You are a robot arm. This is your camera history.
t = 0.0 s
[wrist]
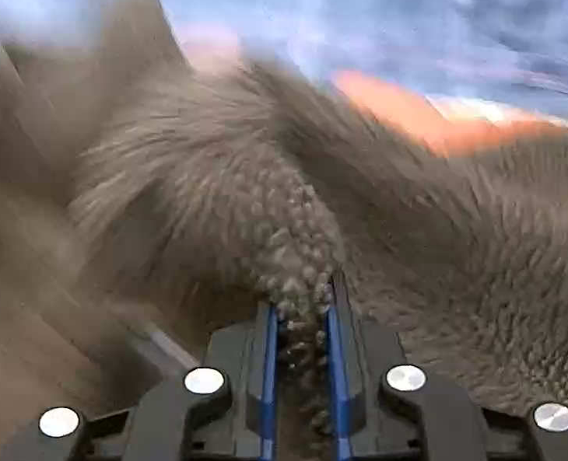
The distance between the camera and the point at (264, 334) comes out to 10.0 cm.
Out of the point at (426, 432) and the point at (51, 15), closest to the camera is the point at (426, 432).
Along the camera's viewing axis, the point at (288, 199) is 12.3 cm out.
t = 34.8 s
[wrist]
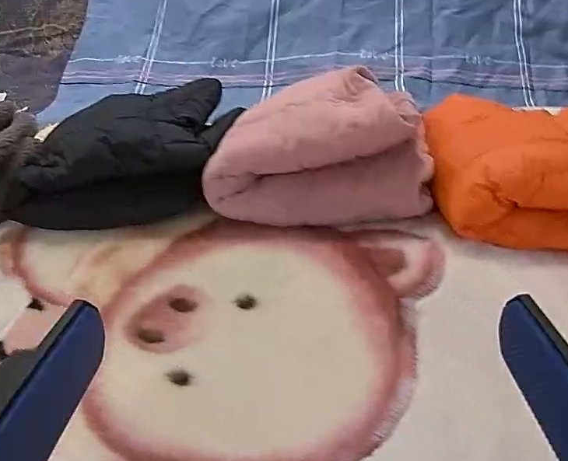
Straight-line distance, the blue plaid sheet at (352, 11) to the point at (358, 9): 1.7 cm.
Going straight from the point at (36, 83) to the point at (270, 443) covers 128.8 cm.
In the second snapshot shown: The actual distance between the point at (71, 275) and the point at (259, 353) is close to 21.6 cm.
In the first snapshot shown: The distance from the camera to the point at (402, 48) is 93.0 cm.
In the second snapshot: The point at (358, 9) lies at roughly 110.2 cm from the camera.
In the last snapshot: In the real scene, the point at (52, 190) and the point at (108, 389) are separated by 25.9 cm, point to point.
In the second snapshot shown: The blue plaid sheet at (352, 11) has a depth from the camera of 110.4 cm.
